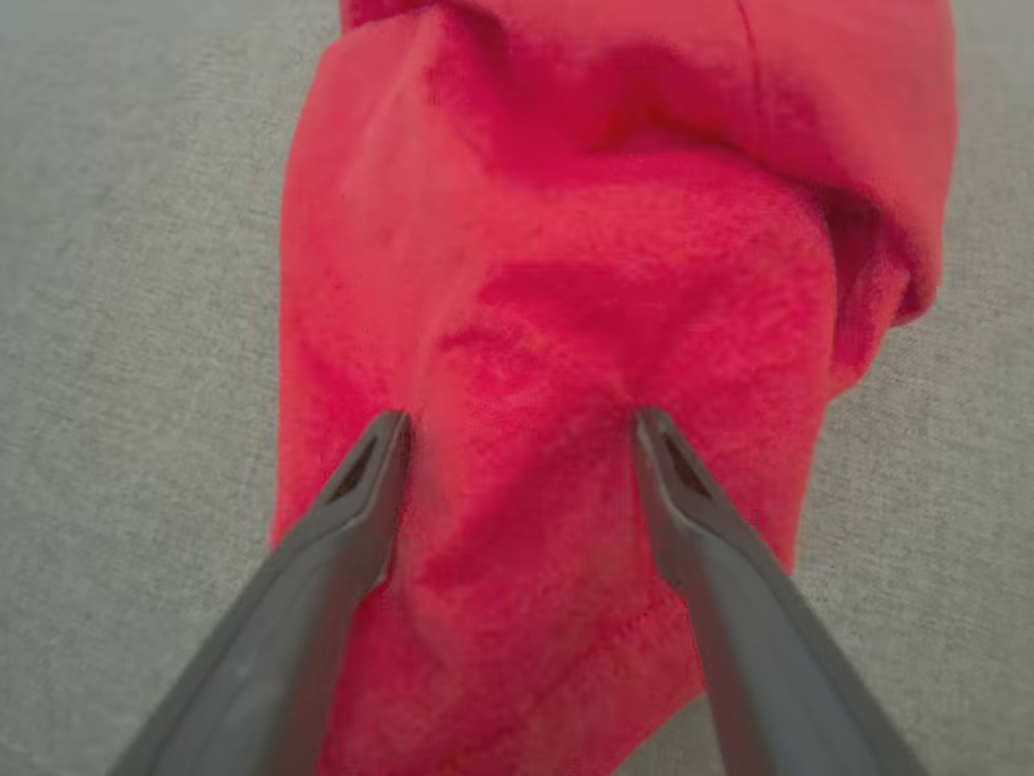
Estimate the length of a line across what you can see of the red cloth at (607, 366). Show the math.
Physical size ≈ 12.9 cm
Edges: (281, 365), (864, 368)
Apparent size = √((864 - 281)² + (368 - 365)²) = 583 px
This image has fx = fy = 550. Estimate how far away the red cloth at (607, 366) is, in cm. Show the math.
Depth = focal length · physical size / apparent size = 550 · 12.9 / 583 = 12.2 cm
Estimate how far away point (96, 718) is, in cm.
10.4
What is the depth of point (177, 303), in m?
0.141
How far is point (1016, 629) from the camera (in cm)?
10.5
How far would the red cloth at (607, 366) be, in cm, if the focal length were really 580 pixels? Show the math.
Depth = focal length · physical size / apparent size = 580 · 12.9 / 583 = 12.8 cm
